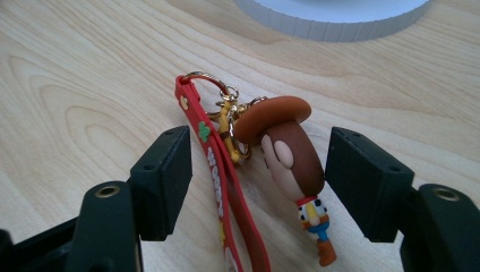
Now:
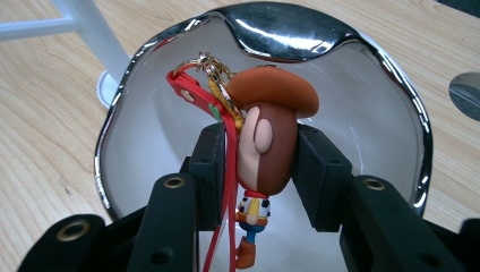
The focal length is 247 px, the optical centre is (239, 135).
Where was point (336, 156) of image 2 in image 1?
on the gripper
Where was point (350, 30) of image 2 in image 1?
out of view
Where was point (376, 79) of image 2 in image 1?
out of view
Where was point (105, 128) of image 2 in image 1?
out of view
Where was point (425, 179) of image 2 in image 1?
out of view
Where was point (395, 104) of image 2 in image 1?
out of view
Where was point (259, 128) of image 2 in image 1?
moved
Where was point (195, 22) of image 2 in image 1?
out of view
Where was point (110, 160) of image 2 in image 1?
out of view
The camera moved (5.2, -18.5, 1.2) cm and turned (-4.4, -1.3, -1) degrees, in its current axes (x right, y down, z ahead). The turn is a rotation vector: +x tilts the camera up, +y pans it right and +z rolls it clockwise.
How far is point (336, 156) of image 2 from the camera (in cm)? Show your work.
In image 1: it moves with the camera, so can't triangulate
Estimated depth: about 7.5 cm
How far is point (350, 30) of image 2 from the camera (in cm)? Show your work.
In image 1: out of view, so can't triangulate
Estimated depth: about 8.4 cm
